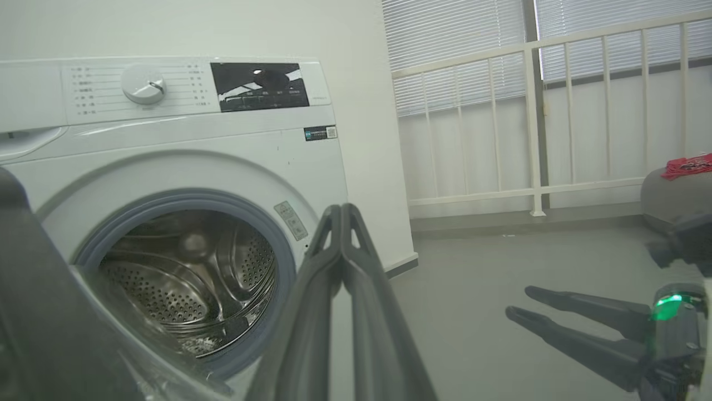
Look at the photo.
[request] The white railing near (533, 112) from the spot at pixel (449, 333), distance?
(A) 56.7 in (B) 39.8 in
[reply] A
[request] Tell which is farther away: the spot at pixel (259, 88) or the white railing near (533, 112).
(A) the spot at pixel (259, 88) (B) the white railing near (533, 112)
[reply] B
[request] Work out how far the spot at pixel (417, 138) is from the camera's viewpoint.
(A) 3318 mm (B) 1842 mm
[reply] B
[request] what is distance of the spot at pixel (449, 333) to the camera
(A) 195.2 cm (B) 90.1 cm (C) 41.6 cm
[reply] B
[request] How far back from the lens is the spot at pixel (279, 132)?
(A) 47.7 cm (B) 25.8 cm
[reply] A
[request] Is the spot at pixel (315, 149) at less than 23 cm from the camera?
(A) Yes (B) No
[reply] B
